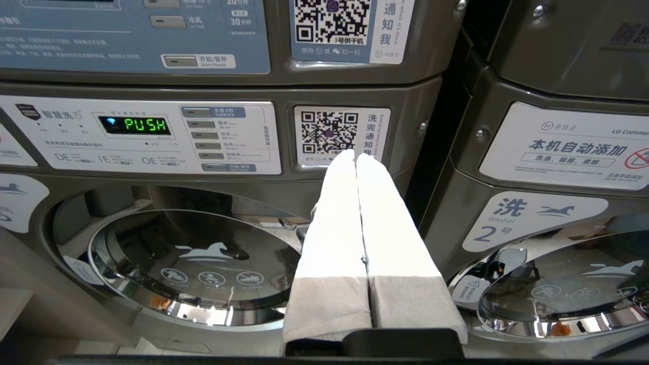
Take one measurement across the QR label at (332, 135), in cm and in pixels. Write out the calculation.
Real size: about 9.9 cm
Edge pixels: (296, 135), (386, 135)
Apparent size = 386 - 296 = 90 px
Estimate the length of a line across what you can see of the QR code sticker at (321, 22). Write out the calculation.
Real size: about 6.1 cm
Edge pixels: (294, 22), (369, 22)
Apparent size = 369 - 294 = 75 px
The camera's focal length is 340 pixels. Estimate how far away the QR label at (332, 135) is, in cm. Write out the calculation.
Distance = focal length * real size / apparent size = 340 * 9.9 / 90 = 37.4 cm
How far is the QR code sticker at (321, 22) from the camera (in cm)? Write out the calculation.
Distance = focal length * real size / apparent size = 340 * 6.1 / 75 = 27.7 cm
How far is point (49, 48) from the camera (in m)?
0.287
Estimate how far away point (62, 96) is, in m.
0.327
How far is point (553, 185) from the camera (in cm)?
40.5
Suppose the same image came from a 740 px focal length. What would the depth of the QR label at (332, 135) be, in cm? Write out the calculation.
Distance = focal length * real size / apparent size = 740 * 9.9 / 90 = 81.4 cm
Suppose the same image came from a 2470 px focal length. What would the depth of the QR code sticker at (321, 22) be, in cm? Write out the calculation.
Distance = focal length * real size / apparent size = 2470 * 6.1 / 75 = 200.9 cm
